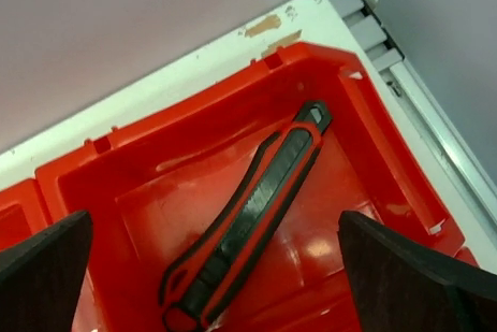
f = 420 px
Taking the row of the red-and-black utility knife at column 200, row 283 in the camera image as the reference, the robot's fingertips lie above it.
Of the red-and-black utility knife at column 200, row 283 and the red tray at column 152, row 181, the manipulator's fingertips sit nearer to the red-and-black utility knife.
